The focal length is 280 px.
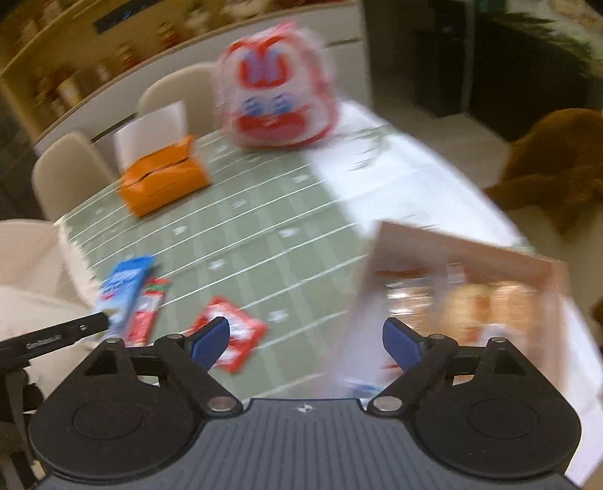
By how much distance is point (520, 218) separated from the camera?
0.50m

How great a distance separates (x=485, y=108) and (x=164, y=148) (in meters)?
2.20

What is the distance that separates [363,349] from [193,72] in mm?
947

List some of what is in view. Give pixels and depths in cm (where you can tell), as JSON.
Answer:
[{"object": "pink box", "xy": [464, 256], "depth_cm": 22.8}, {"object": "small red packet", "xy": [236, 339]}]

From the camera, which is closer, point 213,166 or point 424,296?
point 424,296

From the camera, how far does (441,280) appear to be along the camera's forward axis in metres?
0.25

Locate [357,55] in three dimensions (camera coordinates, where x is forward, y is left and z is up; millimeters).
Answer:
(1064, -244, 939)

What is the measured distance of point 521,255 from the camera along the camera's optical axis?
197 mm

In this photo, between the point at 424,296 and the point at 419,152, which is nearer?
the point at 424,296

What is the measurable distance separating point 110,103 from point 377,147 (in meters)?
1.18

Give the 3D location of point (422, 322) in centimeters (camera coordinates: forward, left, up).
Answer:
(22.6, -10.2, -5.9)

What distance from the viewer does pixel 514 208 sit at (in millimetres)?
503

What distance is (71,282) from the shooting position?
0.34 meters

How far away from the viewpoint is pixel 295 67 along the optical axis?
0.35 metres

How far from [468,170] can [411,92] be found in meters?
1.18

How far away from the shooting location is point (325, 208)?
355 millimetres

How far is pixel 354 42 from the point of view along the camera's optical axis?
3.331 feet

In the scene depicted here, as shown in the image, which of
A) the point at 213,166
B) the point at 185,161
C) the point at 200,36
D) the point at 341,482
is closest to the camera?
the point at 341,482
